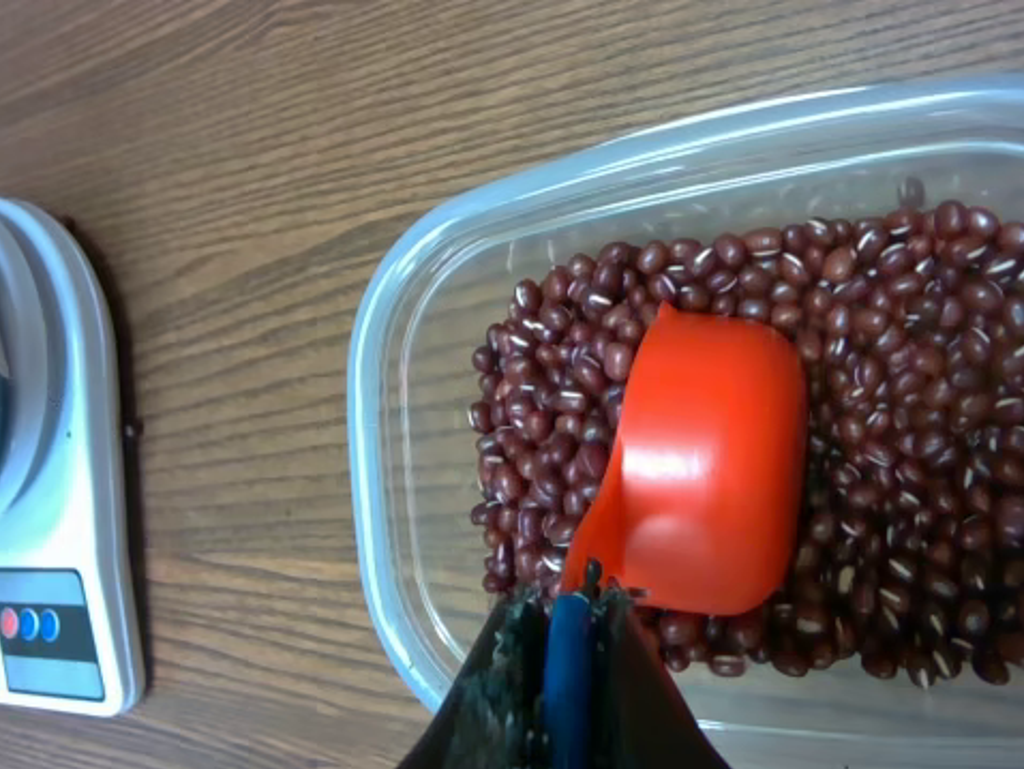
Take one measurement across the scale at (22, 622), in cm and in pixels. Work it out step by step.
True span ≈ 21.2 cm
Opposite edges: (25, 204), (25, 705)
Span in the image = 705 - 204 = 501 px
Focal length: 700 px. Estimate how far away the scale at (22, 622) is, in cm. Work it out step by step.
Distance = focal length × true span / span in the image = 700 × 21.2 / 501 = 29.6 cm
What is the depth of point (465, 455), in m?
0.22
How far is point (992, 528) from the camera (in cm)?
13.4
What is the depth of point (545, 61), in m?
0.21
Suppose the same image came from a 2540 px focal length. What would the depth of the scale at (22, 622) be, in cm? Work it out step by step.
Distance = focal length × true span / span in the image = 2540 × 21.2 / 501 = 107.5 cm
